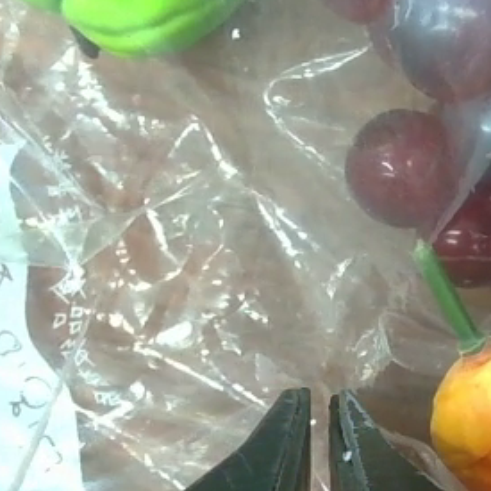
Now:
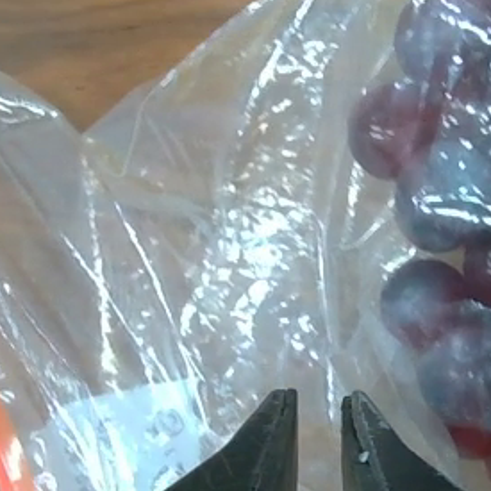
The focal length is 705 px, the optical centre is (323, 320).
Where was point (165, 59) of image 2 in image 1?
out of view
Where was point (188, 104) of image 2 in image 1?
out of view
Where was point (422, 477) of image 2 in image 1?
on the gripper
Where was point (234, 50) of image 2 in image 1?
out of view
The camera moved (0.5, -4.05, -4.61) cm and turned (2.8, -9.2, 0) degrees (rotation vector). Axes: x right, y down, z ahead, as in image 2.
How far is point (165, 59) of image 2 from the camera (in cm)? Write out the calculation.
Same point in image 1: out of view, so can't triangulate
Depth ≈ 21.3 cm
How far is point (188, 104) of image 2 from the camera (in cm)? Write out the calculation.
Same point in image 1: out of view, so can't triangulate
Depth ≈ 20.6 cm
